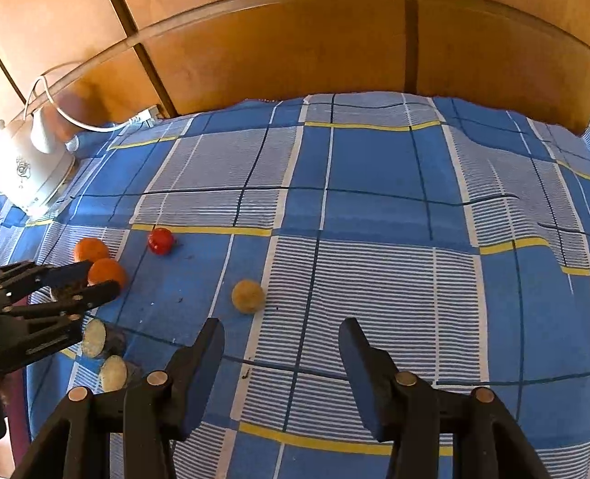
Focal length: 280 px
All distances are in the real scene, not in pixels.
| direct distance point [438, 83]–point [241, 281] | 373 mm. |
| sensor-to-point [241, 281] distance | 200 mm. |
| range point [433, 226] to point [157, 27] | 437 mm. |
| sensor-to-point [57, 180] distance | 345 mm. |
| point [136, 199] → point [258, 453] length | 296 mm. |
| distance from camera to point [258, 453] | 142 mm. |
